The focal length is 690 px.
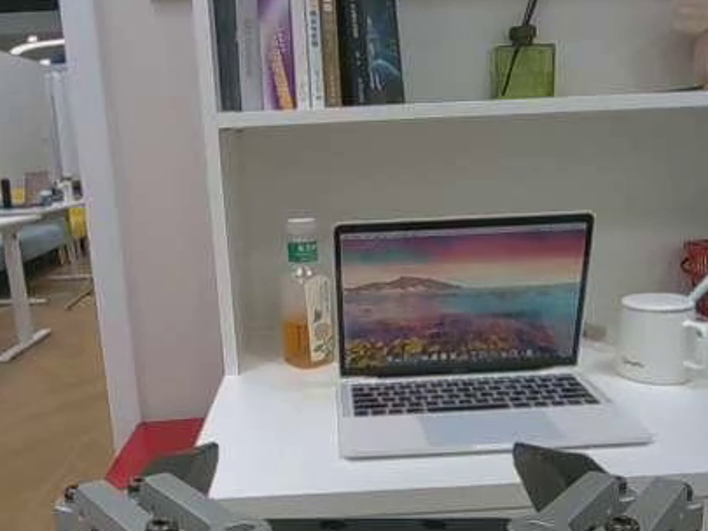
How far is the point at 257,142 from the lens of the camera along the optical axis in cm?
110.5

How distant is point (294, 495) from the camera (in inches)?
23.70

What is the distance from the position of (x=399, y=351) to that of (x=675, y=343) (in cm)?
32.5

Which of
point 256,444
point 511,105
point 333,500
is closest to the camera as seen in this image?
point 333,500

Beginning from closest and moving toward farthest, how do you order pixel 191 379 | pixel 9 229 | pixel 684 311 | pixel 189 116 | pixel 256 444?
pixel 256 444
pixel 684 311
pixel 189 116
pixel 191 379
pixel 9 229

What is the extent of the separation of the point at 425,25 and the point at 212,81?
0.39 m

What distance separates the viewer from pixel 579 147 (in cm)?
113.2

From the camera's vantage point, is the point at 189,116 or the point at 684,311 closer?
the point at 684,311

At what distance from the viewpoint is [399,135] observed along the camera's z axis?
43.95 inches

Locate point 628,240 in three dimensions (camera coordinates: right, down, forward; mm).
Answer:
(457, -41, 1163)

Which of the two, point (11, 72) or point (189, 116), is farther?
point (11, 72)

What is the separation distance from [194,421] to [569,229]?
707 mm

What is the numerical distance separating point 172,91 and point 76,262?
18.314ft

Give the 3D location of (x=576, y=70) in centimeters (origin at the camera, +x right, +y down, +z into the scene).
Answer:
(35.0, -30.7, 111.3)

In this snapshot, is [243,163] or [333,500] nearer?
[333,500]

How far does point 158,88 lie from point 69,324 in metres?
3.59

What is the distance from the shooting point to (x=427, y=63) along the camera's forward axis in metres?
1.10

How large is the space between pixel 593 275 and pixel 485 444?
0.59 metres

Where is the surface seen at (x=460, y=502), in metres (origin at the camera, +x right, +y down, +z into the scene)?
(0.095, 0.212, 0.606)

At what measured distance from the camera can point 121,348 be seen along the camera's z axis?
1.16m

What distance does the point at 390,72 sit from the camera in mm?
1029

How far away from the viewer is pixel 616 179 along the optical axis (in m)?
1.14

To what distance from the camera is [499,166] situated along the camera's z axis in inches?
44.56
